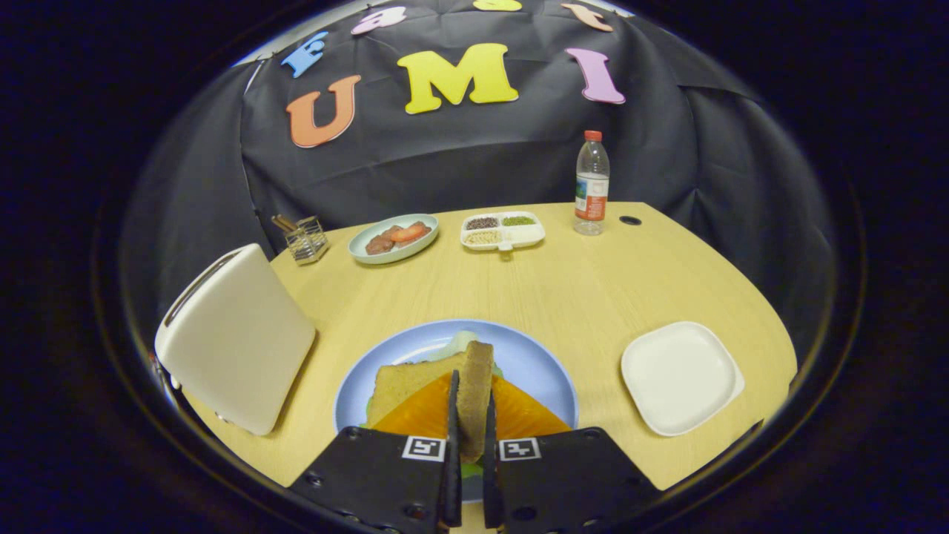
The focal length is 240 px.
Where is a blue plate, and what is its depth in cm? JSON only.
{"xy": [531, 369], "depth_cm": 19.7}
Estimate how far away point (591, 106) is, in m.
0.52
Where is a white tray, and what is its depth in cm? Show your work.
Position in the image: (519, 236)
Edges: (461, 231), (544, 231)
Size in the image = 544 - 461 = 83 px
Physical size ≈ 16.4 cm
Distance = focal length * physical size / size in the image = 240 * 16.4 / 83 = 47.4 cm
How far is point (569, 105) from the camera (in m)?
0.53
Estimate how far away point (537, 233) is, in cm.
43.8
